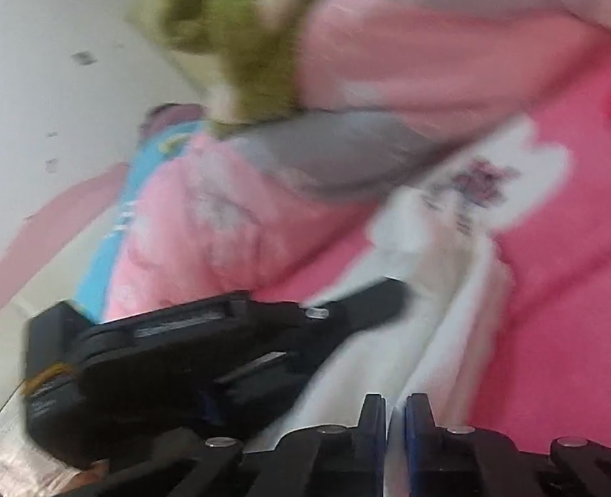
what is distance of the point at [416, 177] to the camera 509mm.
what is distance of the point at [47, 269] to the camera 1467mm.
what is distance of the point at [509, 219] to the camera 295mm.
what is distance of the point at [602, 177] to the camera 242mm.
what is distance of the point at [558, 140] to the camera 325mm.
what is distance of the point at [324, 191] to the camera 526mm.
